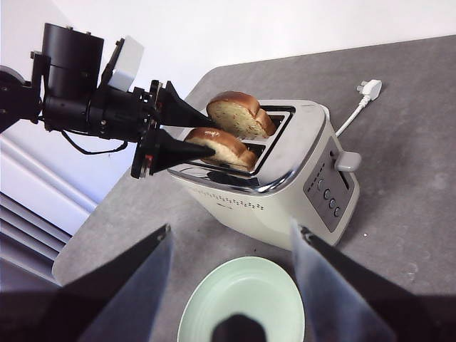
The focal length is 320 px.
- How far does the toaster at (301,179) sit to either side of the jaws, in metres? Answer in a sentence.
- Laterally, the toaster at (301,179) lies away from the gripper tips by 0.078 metres right.
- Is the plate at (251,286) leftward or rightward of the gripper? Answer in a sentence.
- Aligning the TCP with the plate at (251,286) requires a shift to the right.
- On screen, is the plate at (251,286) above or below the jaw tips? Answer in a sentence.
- In the 2D image, the plate at (251,286) is below the jaw tips.
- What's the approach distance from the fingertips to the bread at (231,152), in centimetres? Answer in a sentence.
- In the gripper's forward direction, the gap from the tips to the bread at (231,152) measures 26.1 centimetres.
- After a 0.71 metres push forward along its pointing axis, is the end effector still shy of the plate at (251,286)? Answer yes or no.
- no
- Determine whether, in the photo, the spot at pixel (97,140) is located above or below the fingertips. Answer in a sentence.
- The spot at pixel (97,140) appears above the fingertips in the photo.
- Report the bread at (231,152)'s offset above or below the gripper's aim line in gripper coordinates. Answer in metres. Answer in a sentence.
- The TCP, moving up or down in the gripper's frame to center on the bread at (231,152), needs to go 0.051 metres down.
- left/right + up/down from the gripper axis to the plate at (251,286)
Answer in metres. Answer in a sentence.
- To center the plate at (251,286) on the tool axis, the gripper moves 0.028 metres right and 0.277 metres down.
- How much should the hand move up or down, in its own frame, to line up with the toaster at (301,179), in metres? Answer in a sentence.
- In gripper coordinates, the vertical correction needed to align with the toaster at (301,179) is 0.070 metres down.
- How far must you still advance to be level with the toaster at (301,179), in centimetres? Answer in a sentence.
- Measured along the approach axis, the fingertips are short of the toaster at (301,179) by 22.1 centimetres.
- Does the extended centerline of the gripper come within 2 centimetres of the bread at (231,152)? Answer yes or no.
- no
